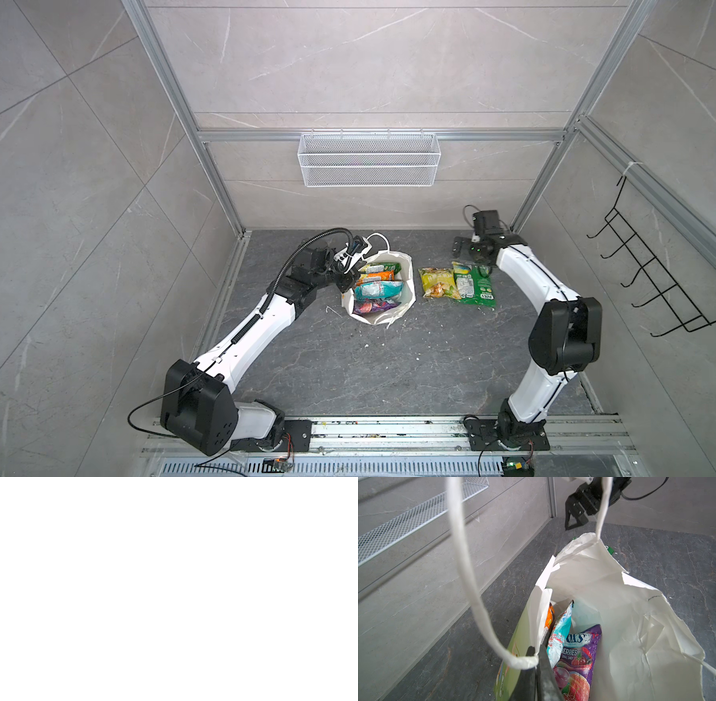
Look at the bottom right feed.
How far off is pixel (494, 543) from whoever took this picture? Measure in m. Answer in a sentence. The distance between the lens and pixel (494, 543) is 0.519 m.
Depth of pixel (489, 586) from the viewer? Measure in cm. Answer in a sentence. Measured from the camera, pixel (489, 586) is 51.7 cm away.
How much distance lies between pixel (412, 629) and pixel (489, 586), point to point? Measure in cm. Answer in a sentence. Pixel (412, 629) and pixel (489, 586) sit about 25.9 cm from each other.
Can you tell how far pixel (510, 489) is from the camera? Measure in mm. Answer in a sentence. Pixel (510, 489) sits 502 mm from the camera.
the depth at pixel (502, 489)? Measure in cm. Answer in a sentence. Along the camera's viewing axis, pixel (502, 489) is 47.5 cm out.
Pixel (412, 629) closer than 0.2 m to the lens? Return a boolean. false
